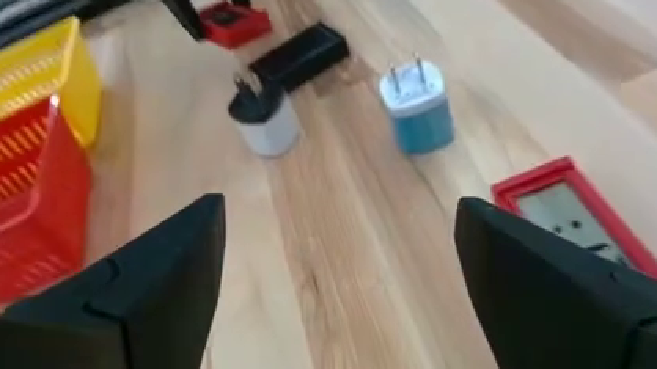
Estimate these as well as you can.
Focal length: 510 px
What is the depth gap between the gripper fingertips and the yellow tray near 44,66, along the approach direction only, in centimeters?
32.5 cm in the pointing direction.

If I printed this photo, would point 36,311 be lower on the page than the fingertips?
Yes.

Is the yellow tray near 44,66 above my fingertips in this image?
Yes.

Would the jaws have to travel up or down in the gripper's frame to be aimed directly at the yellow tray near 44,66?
Go down.

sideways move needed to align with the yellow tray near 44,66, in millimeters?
About 224 mm left.

